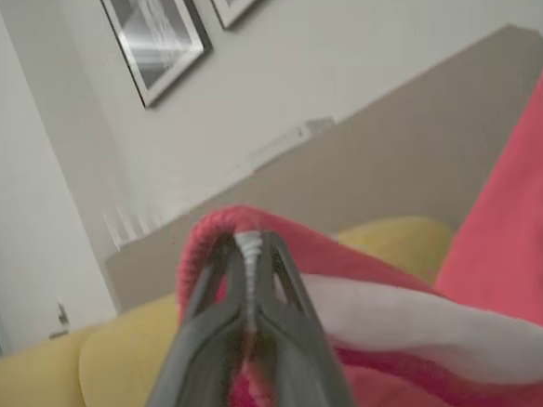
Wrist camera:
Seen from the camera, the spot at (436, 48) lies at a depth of 107 cm.
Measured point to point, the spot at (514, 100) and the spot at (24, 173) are 193 cm apart.
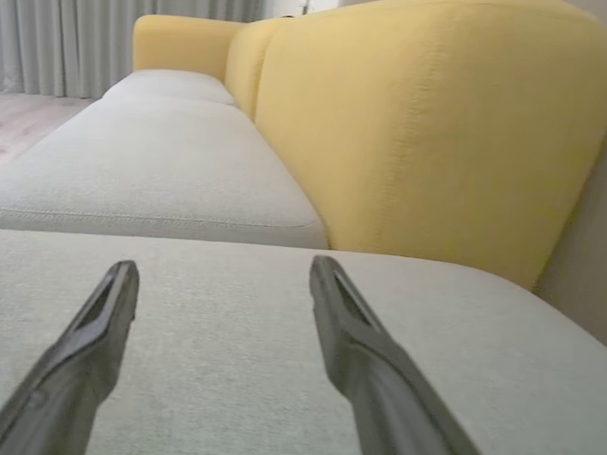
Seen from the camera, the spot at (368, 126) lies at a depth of 65 cm.
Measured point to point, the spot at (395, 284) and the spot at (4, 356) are 34 cm apart.
